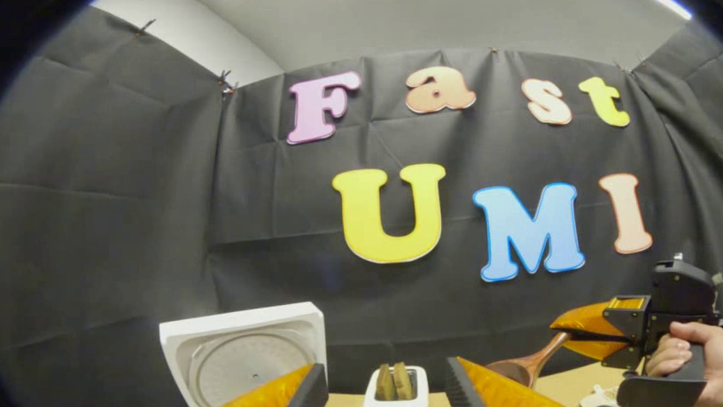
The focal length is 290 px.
Operator: What depth would a depth sensor at the camera report for the surface at (207, 130)?
Robot: 103.9 cm
Operator: What depth would a depth sensor at the camera report for the surface at (170, 147)?
Robot: 84.7 cm
Operator: What depth would a depth sensor at the camera report for the surface at (202, 165)?
Robot: 98.8 cm
Operator: What depth would a depth sensor at the camera report for the surface at (411, 294)?
Robot: 79.6 cm
Operator: What depth would a depth sensor at the camera report for the surface at (207, 54)?
Robot: 150.1 cm
Operator: What depth would a depth sensor at the camera report for the surface at (271, 332)?
Robot: 35.9 cm
